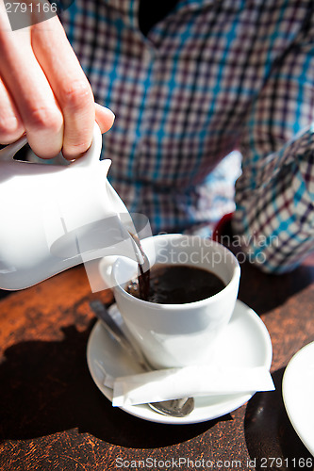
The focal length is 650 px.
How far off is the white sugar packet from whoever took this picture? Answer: 451 millimeters.
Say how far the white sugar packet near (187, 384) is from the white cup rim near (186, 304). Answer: 59 millimeters.
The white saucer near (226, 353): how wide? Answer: 136 millimeters.
